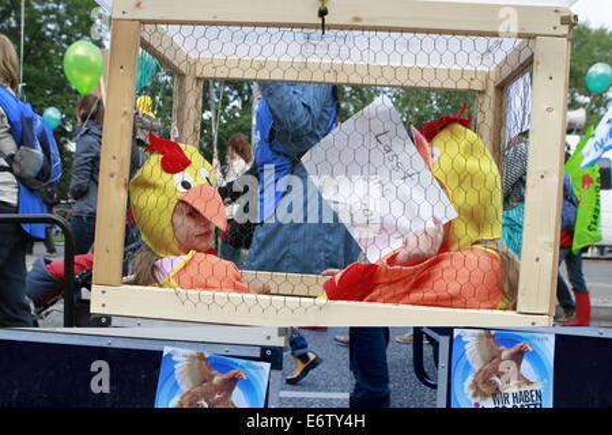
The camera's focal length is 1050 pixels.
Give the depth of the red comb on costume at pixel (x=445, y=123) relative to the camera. Its depth is about 3.04 m.
